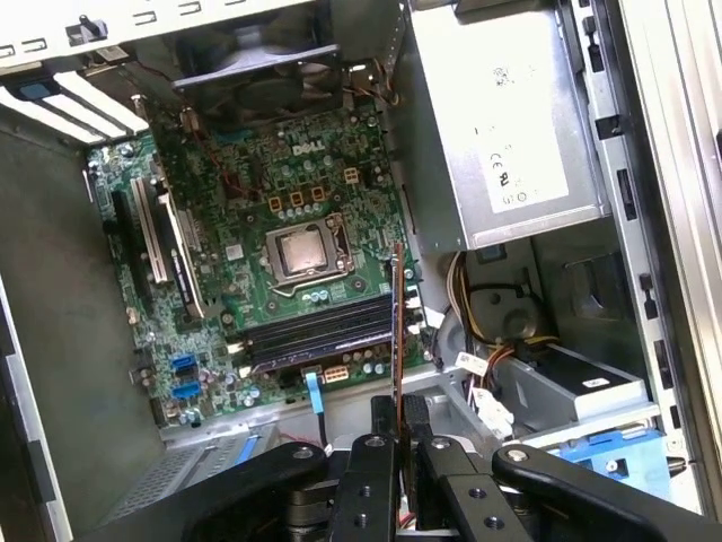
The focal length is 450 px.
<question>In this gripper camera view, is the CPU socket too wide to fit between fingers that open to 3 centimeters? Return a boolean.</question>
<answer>True</answer>
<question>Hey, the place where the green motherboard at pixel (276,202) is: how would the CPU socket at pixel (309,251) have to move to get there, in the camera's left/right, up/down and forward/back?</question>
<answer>Left 2.7 centimeters, up 4.0 centimeters, back 0.2 centimeters</answer>
